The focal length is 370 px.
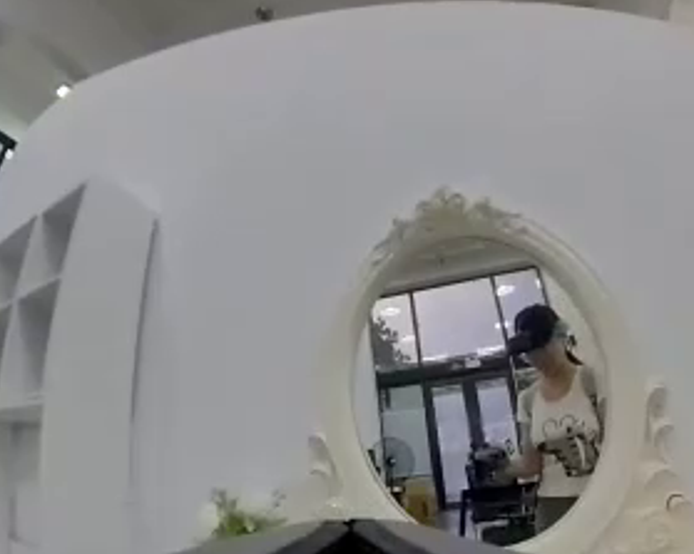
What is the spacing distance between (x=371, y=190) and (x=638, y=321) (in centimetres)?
63.2

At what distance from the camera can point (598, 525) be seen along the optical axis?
429 mm

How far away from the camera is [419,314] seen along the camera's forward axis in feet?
2.464

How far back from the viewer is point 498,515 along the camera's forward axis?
53.8 centimetres

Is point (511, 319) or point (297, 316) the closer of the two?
point (511, 319)

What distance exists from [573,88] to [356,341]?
83.4 centimetres

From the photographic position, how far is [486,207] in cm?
71.0

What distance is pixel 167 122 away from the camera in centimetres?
147.8

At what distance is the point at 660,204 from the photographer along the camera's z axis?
0.629 m

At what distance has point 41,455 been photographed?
60.0 cm

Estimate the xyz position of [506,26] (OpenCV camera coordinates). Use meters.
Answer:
(0.488, -0.795, 1.027)

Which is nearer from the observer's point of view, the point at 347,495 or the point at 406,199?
the point at 347,495

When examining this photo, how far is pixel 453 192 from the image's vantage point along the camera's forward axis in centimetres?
74.0

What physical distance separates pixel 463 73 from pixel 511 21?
31.0 centimetres

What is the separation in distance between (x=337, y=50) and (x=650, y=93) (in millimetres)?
984

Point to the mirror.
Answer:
(486,416)

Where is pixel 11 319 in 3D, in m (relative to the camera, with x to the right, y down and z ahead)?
(-0.994, 0.097, 0.883)
